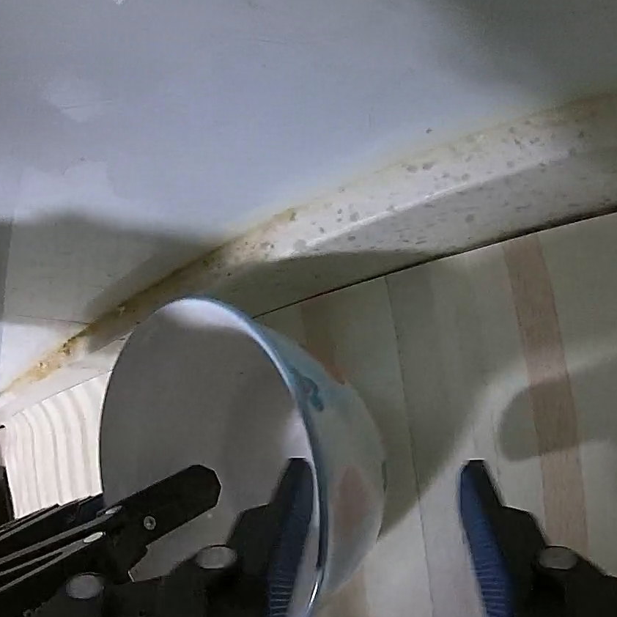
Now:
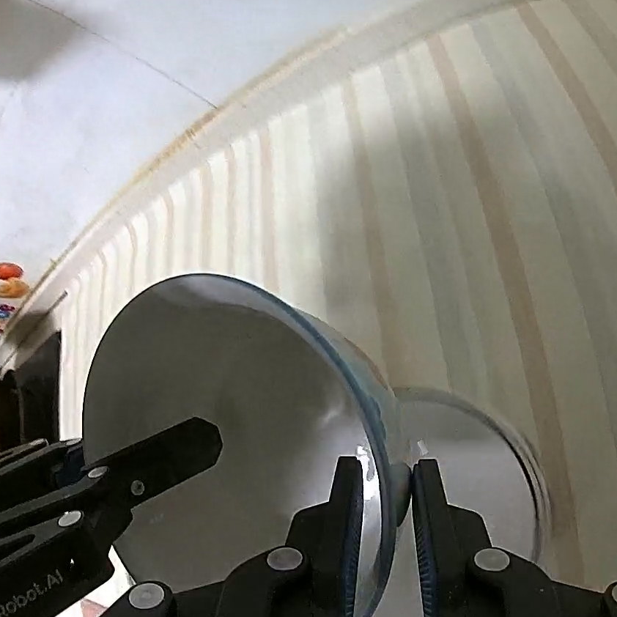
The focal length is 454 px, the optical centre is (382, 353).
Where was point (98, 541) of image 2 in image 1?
on the gripper
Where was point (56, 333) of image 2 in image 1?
[1, 466]
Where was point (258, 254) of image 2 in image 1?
hidden
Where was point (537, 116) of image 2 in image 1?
out of view
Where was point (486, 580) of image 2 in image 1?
on the gripper
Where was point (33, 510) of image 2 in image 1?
on the gripper
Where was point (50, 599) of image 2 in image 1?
on the gripper
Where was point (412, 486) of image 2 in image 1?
on the gripper
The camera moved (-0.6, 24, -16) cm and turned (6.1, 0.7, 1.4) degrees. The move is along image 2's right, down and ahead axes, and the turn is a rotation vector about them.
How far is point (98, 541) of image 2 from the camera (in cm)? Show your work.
Match in image 1: it moves with the camera, so can't triangulate
Depth by eye ≈ 9.5 cm
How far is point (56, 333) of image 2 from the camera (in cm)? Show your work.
Match in image 1: (1, 466)
Lens distortion: too large to triangulate
Depth by eye ≈ 57.5 cm
